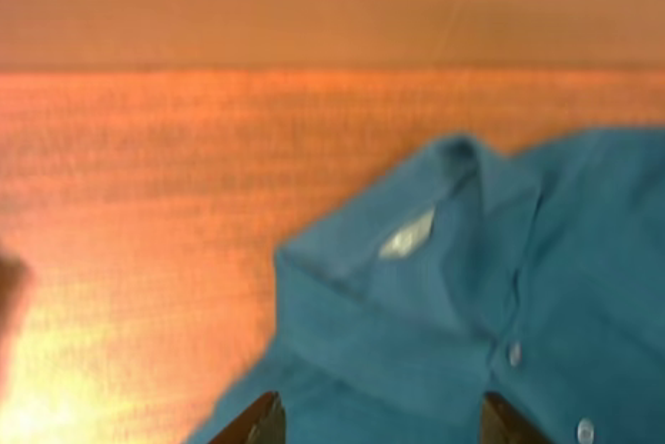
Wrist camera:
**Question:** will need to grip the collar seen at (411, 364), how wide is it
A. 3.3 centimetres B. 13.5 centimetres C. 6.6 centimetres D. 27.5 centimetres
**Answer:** B

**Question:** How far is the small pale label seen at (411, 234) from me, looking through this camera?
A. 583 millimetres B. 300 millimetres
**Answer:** B

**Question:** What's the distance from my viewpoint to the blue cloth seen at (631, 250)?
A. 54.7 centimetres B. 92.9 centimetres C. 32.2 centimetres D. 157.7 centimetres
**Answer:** C

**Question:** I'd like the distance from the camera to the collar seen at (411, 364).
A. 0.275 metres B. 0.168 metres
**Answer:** A

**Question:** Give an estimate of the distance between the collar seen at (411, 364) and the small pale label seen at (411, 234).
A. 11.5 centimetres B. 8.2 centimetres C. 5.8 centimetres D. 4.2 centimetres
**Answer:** B

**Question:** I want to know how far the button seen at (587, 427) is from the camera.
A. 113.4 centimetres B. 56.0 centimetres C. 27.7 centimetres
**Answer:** C

